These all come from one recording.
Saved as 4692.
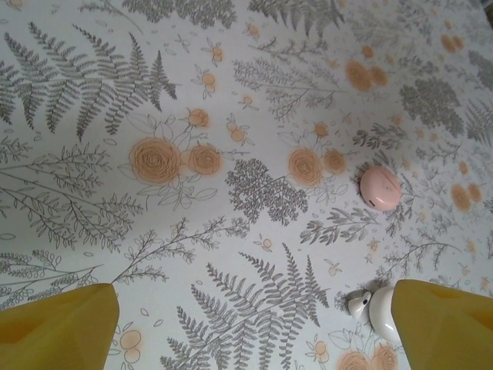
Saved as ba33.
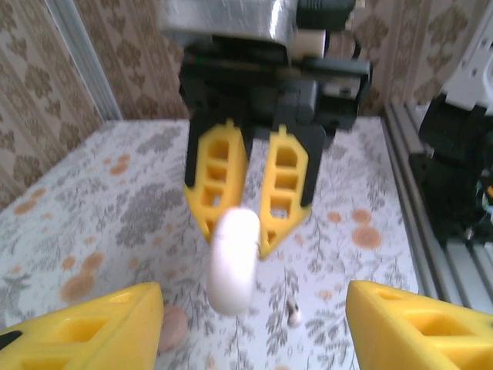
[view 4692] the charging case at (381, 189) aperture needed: 2 inches
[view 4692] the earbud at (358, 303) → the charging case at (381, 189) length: 5 inches
